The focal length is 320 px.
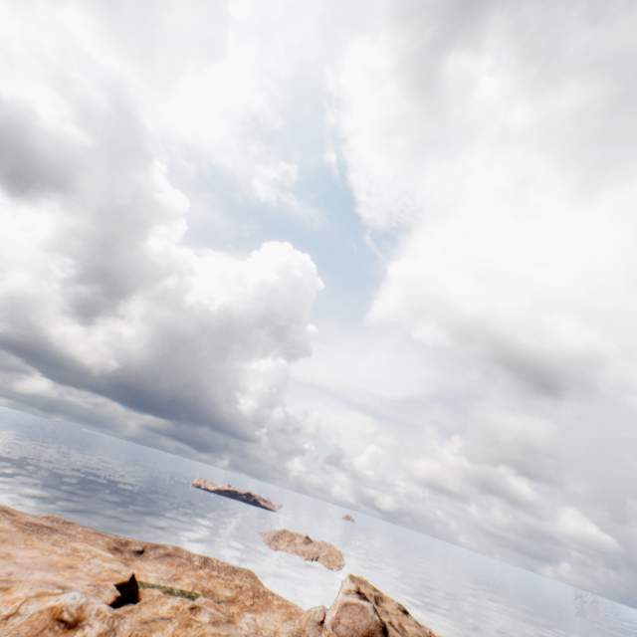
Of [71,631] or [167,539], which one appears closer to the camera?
[71,631]

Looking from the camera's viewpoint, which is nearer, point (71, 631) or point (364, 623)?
point (71, 631)

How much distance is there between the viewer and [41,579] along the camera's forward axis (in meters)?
22.4

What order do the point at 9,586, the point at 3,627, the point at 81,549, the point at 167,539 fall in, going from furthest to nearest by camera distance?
the point at 167,539 → the point at 81,549 → the point at 9,586 → the point at 3,627

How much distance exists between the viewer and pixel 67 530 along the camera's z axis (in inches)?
1297

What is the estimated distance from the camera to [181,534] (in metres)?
78.8

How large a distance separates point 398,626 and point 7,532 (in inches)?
1704

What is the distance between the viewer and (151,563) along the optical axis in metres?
37.2

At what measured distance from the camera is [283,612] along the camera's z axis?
39.5 meters

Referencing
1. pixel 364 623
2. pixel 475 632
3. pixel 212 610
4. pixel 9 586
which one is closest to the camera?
pixel 9 586

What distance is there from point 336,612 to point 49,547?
98.4 feet

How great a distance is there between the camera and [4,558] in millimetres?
23109

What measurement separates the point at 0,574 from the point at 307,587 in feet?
222

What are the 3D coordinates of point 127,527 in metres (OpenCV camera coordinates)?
(-43.16, 47.22, 72.12)

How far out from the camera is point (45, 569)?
2389 cm

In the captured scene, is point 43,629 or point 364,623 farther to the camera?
point 364,623

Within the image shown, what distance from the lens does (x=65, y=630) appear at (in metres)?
17.7

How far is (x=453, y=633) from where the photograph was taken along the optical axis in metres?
71.7

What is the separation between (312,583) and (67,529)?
204 ft

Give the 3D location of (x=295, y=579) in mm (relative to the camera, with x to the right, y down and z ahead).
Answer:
(-5375, 60037, 73188)

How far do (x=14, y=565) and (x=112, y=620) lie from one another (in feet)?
33.3

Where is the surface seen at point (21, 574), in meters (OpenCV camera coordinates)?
(-20.62, 17.79, 22.11)

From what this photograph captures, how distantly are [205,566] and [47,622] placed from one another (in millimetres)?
28738
